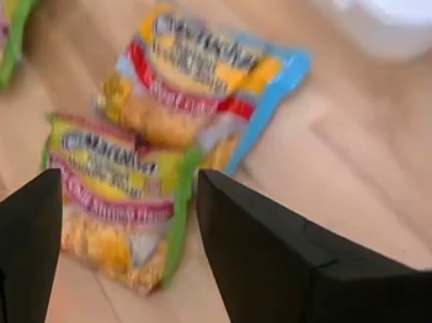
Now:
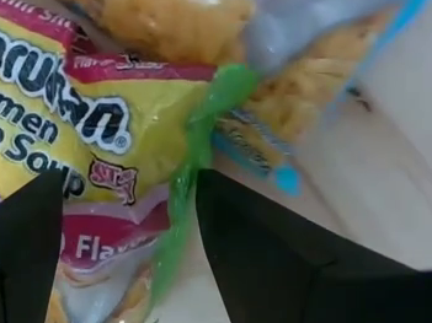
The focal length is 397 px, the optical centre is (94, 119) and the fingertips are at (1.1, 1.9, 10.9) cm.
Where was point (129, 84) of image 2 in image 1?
[157, 155]
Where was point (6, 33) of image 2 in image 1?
[108, 140]
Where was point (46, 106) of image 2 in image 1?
[125, 165]
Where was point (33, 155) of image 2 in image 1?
[121, 184]
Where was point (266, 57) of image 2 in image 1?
[203, 148]
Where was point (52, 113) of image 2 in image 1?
[128, 168]
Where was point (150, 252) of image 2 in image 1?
[167, 229]
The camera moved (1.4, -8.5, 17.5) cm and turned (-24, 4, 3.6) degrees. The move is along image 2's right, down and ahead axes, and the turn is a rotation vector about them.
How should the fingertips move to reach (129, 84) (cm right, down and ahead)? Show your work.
Match in image 1: (157, 155)
Lens distortion: small
With the camera's turn undone = (157, 155) rotated by (24, -4, -3.6) degrees = (128, -19)
Disparity in y = -19 - 84 = -103 px
Pixels from centre = -19 - 119 = -138 px
Depth = (focal length * move down - pixels from centre * move ahead) / disparity = (397 * (-8.5) - (-138) * 17.5) / (-103) = (-3374.5 - (-2415)) / (-103) = -959.5 / (-103) = 9.3 cm
Right of the camera = (x - centre x) * depth / focal length = (129 - 94) * 9.3 / 397 = 0.8 cm
Down from the camera = (y - centre y) * depth / focal length = (84 - 119) * 9.3 / 397 = -0.8 cm
From the fingertips = (right, down, depth) - fingertips = (0.8, -0.8, 9.3) - (1.1, 1.9, 10.9) = (-0.3, -2.7, -1.6) cm
Between the fingers? no
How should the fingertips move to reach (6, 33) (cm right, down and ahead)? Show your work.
Match in image 1: (108, 140)
Lens distortion: small
With the camera's turn undone = (108, 140) rotated by (24, -4, -3.6) degrees = (76, -33)
Disparity in x = 76 - 6 = 70 px
Pixels from centre = 76 - 94 = -18 px
Depth = (focal length * move right - pixels from centre * move ahead) / disparity = (397 * 1.4 - (-18) * 17.5) / 70 = (555.8 - (-315)) / 70 = 870.8 / 70 = 12.4 cm
Right of the camera = (x - centre x) * depth / focal length = (6 - 94) * 12.4 / 397 = -2.7 cm
Down from the camera = (y - centre y) * depth / focal length = (33 - 119) * 12.4 / 397 = -2.7 cm
From the fingertips = (right, down, depth) - fingertips = (-2.7, -2.7, 12.4) - (1.1, 1.9, 10.9) = (-3.8, -4.6, 1.5) cm
Between the fingers? no
